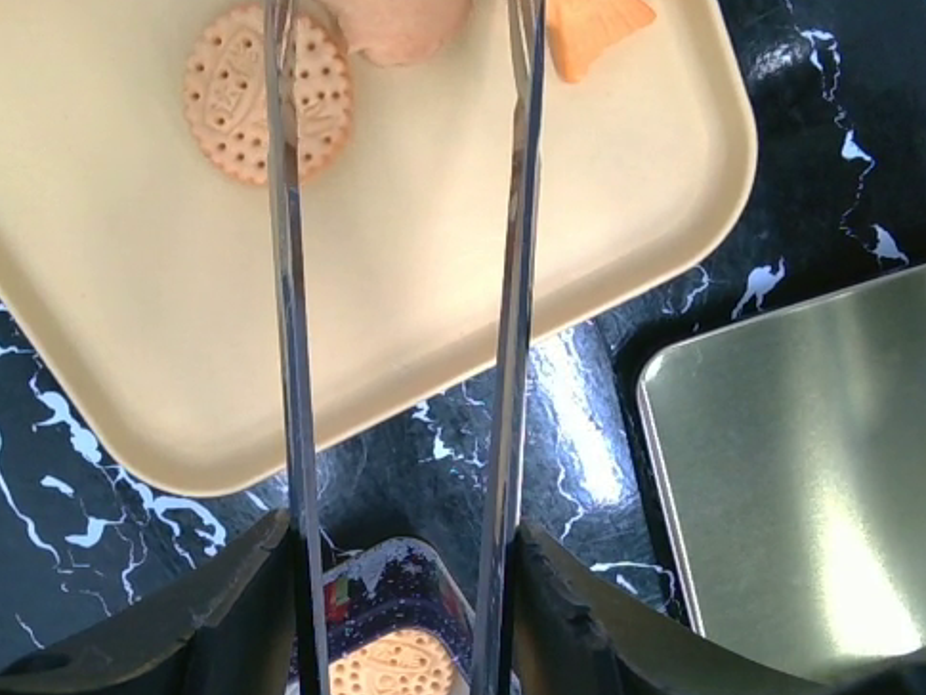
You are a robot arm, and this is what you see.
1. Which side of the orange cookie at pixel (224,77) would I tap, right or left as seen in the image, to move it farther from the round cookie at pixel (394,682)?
right
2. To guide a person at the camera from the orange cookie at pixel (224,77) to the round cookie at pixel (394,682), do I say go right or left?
right
